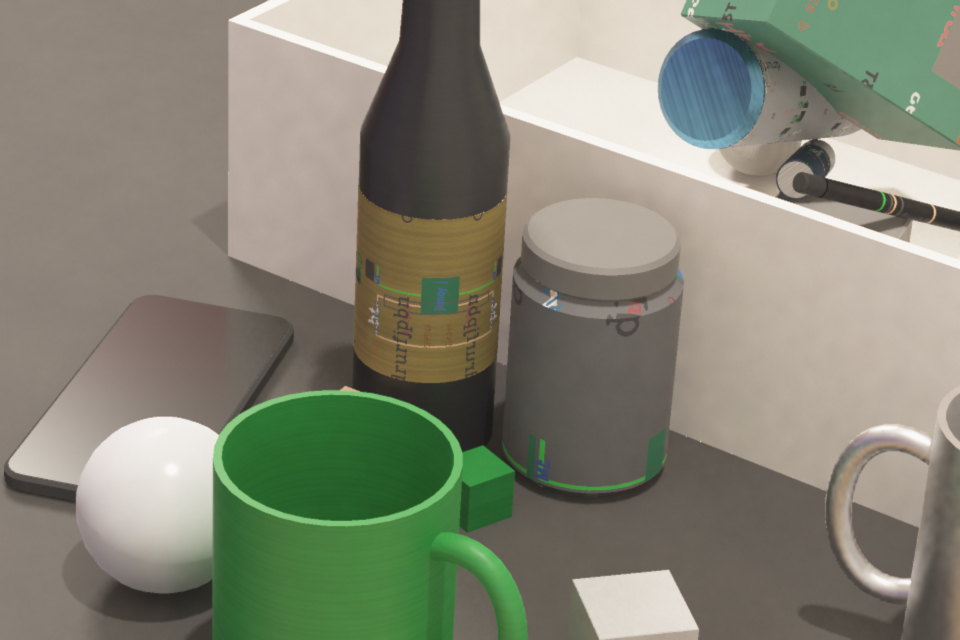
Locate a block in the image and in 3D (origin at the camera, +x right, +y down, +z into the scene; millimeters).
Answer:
[485,489], at (2, 67, 1059)

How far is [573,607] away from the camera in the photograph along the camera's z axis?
0.978m

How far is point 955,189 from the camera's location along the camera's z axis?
1345mm

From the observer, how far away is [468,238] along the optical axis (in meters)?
1.056

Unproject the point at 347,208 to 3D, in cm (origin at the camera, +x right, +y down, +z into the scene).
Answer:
(-5.9, -5.0, 119.7)

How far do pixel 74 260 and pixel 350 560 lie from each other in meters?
0.395

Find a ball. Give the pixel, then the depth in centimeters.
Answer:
(151, 505), 97.7 centimeters

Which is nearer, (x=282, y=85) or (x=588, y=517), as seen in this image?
(x=588, y=517)

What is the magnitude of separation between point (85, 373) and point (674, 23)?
16.86 inches

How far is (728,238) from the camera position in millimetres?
1081

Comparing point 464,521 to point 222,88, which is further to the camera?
point 222,88

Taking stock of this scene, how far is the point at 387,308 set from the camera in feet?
3.520

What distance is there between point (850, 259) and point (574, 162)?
0.130 meters

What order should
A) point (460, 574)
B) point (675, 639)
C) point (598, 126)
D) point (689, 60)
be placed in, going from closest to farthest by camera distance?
point (675, 639) → point (460, 574) → point (689, 60) → point (598, 126)

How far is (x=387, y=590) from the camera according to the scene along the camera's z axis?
0.901 metres

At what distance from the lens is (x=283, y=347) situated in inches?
46.06

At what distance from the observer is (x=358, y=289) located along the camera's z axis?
3.565ft

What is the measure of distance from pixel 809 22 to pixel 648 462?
20.3 centimetres

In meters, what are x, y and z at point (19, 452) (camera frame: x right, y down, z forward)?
(-0.187, 0.054, 1.083)
